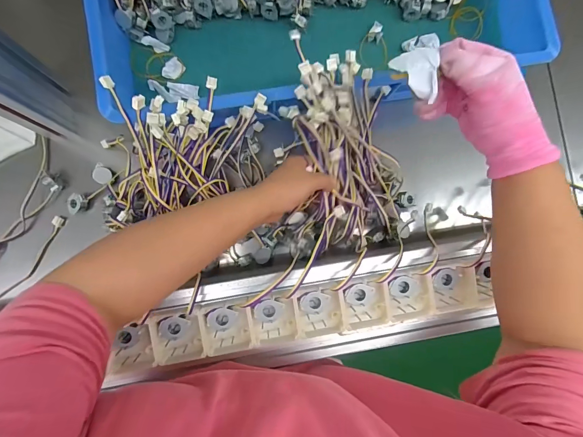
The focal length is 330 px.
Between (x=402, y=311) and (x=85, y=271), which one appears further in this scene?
(x=402, y=311)

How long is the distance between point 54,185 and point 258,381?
41.3cm

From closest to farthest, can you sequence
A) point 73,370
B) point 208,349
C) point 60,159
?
point 73,370
point 208,349
point 60,159

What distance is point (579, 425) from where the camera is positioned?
205mm

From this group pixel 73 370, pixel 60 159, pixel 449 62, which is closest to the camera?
pixel 73 370

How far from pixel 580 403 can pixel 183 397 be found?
0.922ft

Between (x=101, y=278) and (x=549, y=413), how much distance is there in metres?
0.34

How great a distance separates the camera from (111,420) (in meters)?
0.21

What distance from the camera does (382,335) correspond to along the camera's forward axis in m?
0.37

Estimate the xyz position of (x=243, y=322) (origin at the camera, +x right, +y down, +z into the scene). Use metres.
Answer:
(-0.051, 0.112, 0.353)

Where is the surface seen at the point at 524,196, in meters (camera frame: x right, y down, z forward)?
(0.203, -0.020, 0.285)

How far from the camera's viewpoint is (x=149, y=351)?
34.2cm

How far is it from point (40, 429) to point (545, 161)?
405 mm

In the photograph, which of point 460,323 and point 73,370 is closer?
point 73,370

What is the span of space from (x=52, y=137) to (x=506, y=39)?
70.3 centimetres

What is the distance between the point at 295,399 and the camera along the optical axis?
0.830 ft

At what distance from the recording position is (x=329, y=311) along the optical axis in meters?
0.36

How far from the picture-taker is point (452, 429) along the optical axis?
0.741 ft

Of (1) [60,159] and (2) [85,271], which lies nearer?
(2) [85,271]

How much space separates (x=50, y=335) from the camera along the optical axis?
21.0 cm

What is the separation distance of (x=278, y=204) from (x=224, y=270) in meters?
0.17

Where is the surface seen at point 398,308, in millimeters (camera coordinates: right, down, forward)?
(120, 102, 368)

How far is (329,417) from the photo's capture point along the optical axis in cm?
23.7
